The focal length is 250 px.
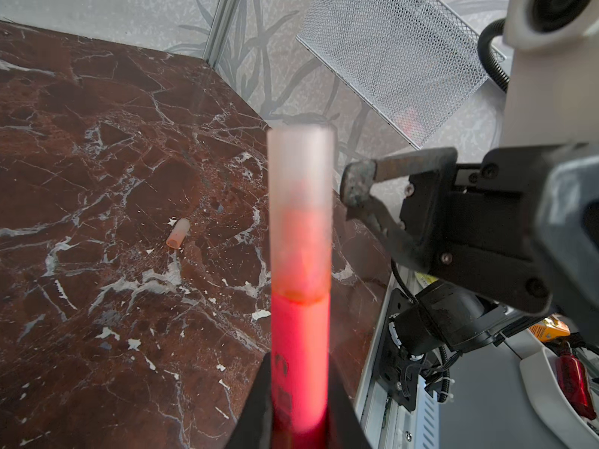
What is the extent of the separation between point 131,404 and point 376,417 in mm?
270

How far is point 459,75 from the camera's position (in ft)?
1.59

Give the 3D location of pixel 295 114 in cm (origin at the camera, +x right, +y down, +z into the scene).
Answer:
(-1.1, -28.9, 70.6)

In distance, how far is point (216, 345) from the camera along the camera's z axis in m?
0.26

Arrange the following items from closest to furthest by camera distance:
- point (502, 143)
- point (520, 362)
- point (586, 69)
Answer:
point (586, 69) < point (502, 143) < point (520, 362)

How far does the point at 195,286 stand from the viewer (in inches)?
11.42

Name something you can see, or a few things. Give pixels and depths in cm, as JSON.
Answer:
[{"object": "loose cap", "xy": [178, 238], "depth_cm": 30.4}, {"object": "red-pink pen", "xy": [300, 330], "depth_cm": 5.7}]

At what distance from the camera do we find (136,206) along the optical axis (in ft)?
1.02

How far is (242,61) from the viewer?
0.72m

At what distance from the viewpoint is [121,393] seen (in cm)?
20.3

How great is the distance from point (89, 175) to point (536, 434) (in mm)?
829

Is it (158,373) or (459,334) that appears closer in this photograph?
(158,373)

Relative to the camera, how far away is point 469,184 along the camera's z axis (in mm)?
139

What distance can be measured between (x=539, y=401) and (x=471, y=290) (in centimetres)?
63.2

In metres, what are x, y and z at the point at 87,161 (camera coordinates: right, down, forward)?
(-0.261, -0.073, 0.311)

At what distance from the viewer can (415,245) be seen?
0.14 metres

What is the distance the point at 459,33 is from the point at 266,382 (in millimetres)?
624

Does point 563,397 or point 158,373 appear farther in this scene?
point 563,397
